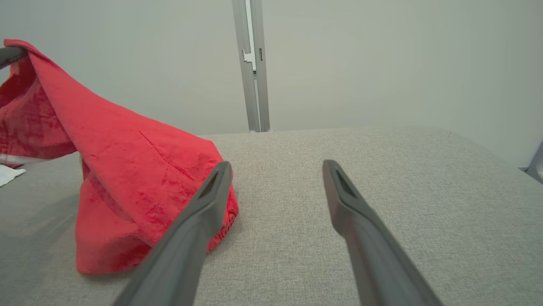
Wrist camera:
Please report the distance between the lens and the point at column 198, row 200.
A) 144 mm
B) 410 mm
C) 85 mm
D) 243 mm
C
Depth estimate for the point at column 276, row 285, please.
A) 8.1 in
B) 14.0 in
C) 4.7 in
A
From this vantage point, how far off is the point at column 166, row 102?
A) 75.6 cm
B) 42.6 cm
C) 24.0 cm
A
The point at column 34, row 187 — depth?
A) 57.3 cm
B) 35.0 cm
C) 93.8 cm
B
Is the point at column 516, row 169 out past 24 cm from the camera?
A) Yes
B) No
A
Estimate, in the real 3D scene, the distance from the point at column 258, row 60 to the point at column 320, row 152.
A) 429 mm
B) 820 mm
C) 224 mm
A
